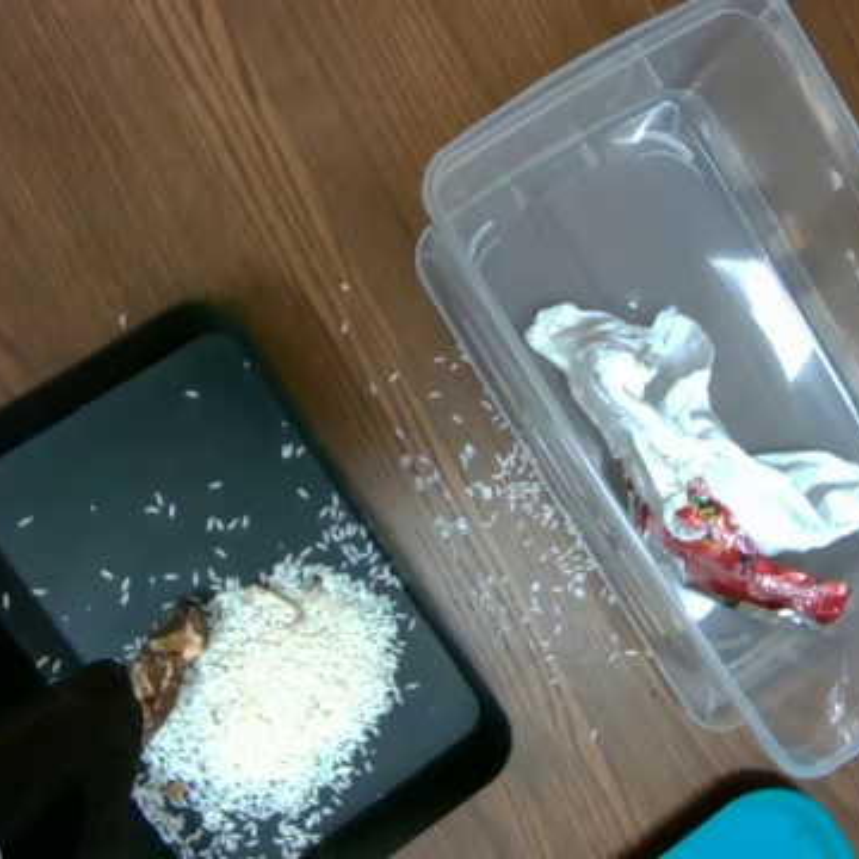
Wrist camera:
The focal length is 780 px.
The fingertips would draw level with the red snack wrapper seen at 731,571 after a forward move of 10.2 inches.
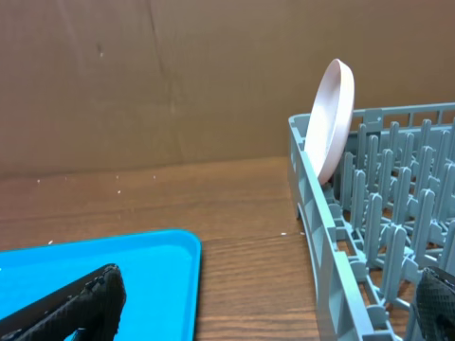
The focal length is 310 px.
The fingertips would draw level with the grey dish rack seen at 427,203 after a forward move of 7.5 inches.
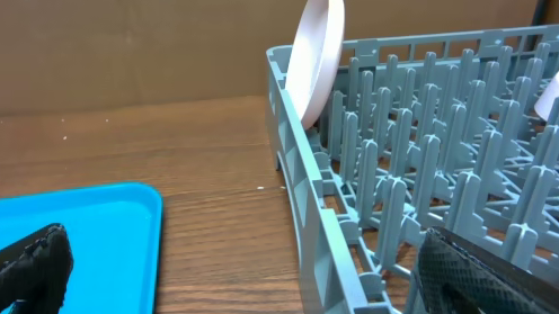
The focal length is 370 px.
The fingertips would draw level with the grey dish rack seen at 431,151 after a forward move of 7.5 inches.
